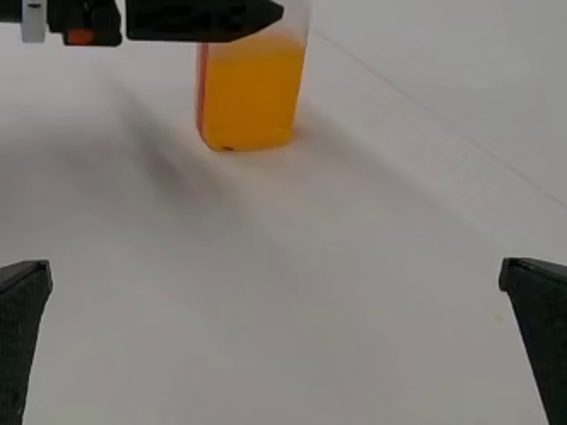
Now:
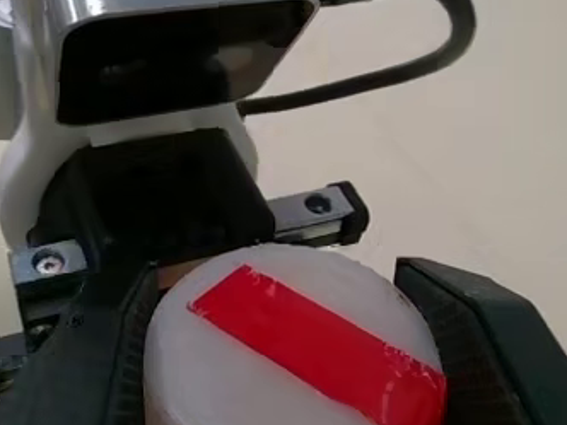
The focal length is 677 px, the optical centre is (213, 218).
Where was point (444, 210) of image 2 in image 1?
[472, 149]
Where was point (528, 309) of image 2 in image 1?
on the gripper
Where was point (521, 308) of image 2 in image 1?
on the gripper
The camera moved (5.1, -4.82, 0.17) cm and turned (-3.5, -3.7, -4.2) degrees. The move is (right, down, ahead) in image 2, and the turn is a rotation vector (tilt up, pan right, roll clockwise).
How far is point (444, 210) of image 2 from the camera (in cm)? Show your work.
Same point in image 1: (472, 149)
Lens distortion: small
Corrected for the turn = (472, 149) rotated by (3.5, 3.7, 4.2) degrees = (532, 126)
Shift in x = 532 - 444 = 88 px
Pixels from centre = 532 - 213 = 319 px
Depth = (focal length * move right - pixels from centre * move ahead) / shift = (677 * 5.1 - 319 * 0.17) / 88 = (3452.7 - 54.23) / 88 = 3398.47 / 88 = 38.6 cm
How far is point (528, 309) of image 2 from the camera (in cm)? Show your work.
Same point in image 1: it moves with the camera, so can't triangulate
Depth ~ 7.5 cm
